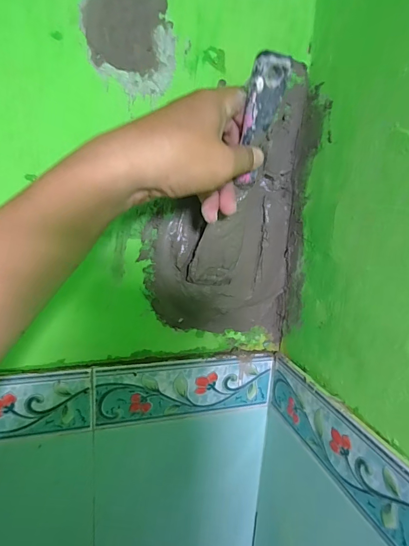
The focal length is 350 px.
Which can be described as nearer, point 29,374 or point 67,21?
point 67,21

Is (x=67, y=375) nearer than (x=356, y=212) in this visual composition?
No

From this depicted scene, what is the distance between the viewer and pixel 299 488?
0.369m

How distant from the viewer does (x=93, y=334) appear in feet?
1.145

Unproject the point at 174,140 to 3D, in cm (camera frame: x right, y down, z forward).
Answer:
(-1.8, -7.8, 20.9)

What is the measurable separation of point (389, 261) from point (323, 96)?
172 millimetres

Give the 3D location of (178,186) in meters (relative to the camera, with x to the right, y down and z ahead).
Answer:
(-0.017, -0.055, 0.224)

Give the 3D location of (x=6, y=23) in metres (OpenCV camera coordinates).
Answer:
(-0.154, -0.194, 0.276)

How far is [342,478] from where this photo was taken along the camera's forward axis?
308mm

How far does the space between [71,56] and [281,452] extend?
1.457ft

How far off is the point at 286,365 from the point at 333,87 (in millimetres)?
279

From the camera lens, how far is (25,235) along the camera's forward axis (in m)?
0.184

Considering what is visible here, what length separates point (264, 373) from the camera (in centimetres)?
41.3

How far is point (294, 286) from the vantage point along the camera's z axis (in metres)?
0.383

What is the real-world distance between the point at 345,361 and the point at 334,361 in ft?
0.051

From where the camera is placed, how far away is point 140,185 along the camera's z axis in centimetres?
21.2

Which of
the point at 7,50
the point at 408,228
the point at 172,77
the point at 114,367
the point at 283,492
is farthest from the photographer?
the point at 283,492

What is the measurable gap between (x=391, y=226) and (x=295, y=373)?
18.5 centimetres

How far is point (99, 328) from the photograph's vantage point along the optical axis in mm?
349

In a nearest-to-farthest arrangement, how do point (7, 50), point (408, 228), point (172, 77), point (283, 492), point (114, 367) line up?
point (408, 228) < point (7, 50) < point (172, 77) < point (114, 367) < point (283, 492)

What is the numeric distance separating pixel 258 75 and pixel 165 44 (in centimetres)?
10.2

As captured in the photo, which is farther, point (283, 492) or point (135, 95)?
point (283, 492)

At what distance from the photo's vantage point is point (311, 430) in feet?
1.149
